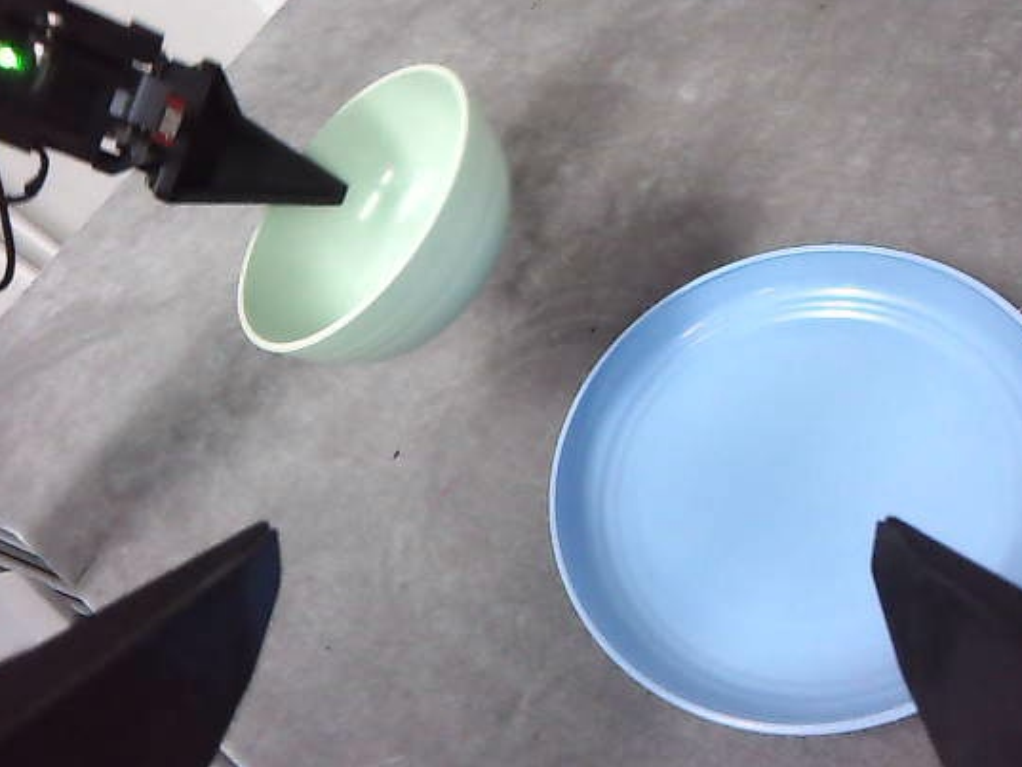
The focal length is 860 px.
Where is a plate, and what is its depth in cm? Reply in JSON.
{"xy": [813, 393], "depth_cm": 36.3}
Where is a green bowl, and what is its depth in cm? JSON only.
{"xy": [309, 278], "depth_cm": 41.0}
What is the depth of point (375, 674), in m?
0.380
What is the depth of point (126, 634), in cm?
8.9
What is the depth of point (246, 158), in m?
0.382
